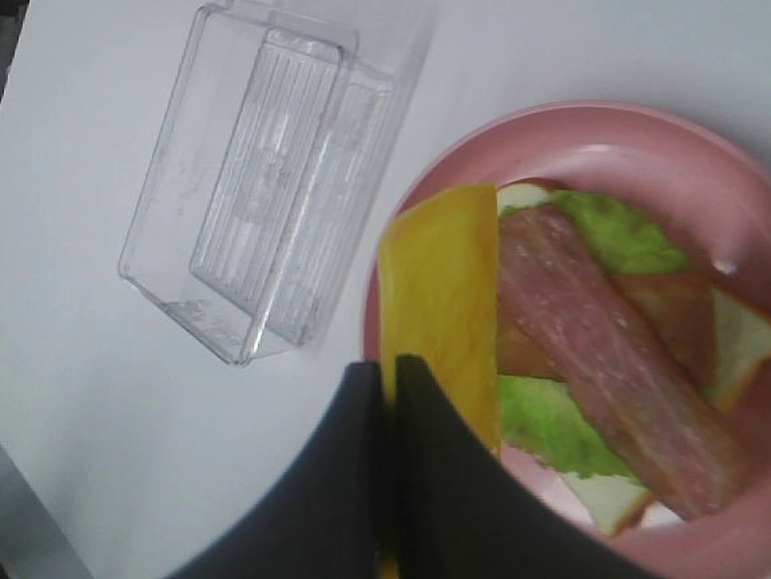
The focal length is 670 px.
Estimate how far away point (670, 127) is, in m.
0.260
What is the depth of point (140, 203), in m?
0.434
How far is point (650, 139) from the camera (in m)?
0.274
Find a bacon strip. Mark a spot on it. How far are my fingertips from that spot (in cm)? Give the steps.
Where the fingertips would meet: at (376, 408), depth: about 12.0 cm
Bacon strip: at (628, 388), depth: about 25.6 cm
Ahead = object depth - fingertip depth = 25.6 - 12.0 = 13.6 cm
Right of the fingertips: about 9.6 cm
Down from the fingertips: about 2.7 cm
Total distance = sqrt(ahead^2 + right^2 + down^2) = sqrt(13.6^2 + 9.6^2 + 2.7^2) = 16.9 cm
